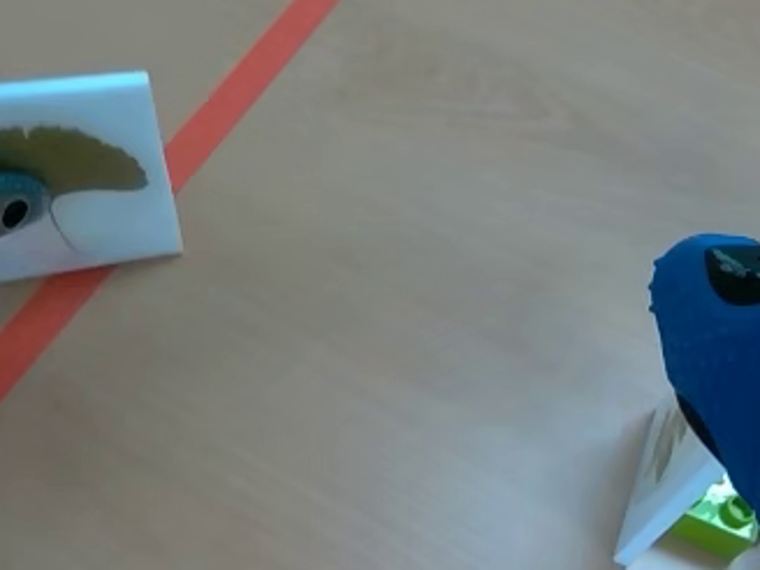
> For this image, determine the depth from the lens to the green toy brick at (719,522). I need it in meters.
Depth: 0.296 meters.
